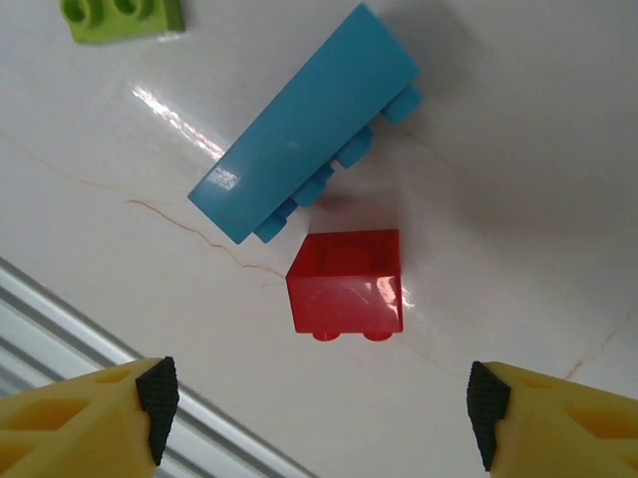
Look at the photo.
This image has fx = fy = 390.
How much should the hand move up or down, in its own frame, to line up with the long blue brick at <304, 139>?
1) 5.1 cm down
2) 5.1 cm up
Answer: 2)
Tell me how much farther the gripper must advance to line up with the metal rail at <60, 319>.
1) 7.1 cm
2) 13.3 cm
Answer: 1)
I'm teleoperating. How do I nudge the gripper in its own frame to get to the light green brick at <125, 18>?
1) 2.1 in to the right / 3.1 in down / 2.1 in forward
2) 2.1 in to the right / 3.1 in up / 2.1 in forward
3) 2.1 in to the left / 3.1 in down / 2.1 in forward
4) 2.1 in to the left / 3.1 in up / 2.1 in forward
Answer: 4)
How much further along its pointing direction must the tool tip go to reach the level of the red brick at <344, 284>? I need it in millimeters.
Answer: 21 mm
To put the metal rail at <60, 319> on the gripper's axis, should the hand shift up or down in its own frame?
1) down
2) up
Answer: 1)
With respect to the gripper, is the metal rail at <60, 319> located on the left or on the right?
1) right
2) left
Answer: 2)
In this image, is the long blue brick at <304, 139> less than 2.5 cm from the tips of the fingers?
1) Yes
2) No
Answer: 2)
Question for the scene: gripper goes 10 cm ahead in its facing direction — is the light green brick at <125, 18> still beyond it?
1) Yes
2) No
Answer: 2)
